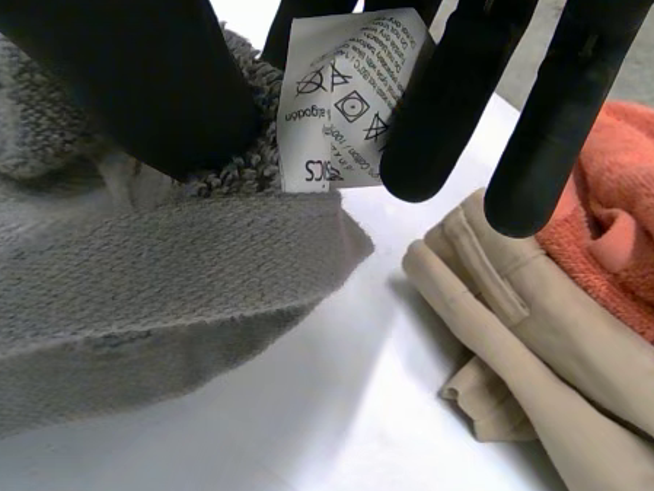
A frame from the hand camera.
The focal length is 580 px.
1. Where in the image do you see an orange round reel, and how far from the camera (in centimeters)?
I can't see the orange round reel here.
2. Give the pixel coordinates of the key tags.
I don't see any key tags in this image.
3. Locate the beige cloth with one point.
(578, 382)
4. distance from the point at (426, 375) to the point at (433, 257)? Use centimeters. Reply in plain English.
Approximately 5.0cm.
